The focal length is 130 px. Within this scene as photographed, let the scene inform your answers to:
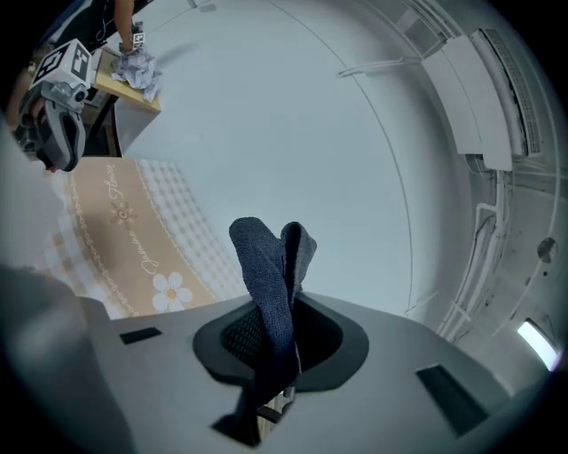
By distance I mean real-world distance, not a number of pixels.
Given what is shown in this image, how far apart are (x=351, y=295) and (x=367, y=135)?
1.356 meters

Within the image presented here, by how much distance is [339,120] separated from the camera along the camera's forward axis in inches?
29.37

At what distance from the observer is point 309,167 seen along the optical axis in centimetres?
83.3

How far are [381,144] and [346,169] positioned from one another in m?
0.373

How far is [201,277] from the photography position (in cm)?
57.2

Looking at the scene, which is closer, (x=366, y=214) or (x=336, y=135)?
(x=336, y=135)

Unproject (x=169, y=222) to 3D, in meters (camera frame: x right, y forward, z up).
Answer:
(-0.522, 0.519, 0.010)

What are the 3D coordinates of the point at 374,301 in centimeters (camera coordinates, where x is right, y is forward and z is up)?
(96.7, 112.1, -81.2)

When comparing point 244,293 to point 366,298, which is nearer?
point 244,293

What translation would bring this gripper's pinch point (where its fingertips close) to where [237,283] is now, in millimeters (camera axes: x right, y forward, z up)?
(-284, 719, -340)

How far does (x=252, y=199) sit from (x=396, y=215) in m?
1.135

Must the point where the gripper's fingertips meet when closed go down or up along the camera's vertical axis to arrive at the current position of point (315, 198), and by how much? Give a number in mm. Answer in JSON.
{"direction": "up", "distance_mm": 230}

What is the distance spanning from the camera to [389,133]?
74.6 cm

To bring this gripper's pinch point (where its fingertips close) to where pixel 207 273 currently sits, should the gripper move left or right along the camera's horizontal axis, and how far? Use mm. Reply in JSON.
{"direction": "left", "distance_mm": 378}

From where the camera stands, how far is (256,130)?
76.9cm

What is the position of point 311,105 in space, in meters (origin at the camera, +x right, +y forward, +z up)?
(0.209, 0.724, 0.812)

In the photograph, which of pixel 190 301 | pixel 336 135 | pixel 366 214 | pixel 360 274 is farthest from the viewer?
pixel 360 274

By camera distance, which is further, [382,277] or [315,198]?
[382,277]

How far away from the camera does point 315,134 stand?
2.552 feet

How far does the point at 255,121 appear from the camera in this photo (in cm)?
75.2

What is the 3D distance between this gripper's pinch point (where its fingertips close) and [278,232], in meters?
0.822

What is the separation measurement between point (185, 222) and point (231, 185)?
375mm

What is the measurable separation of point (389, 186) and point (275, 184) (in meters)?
0.864

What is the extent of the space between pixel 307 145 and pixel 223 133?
0.574m

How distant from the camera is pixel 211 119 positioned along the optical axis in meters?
0.734

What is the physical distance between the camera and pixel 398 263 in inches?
39.59

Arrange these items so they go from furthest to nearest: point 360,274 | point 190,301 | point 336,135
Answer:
point 360,274
point 336,135
point 190,301
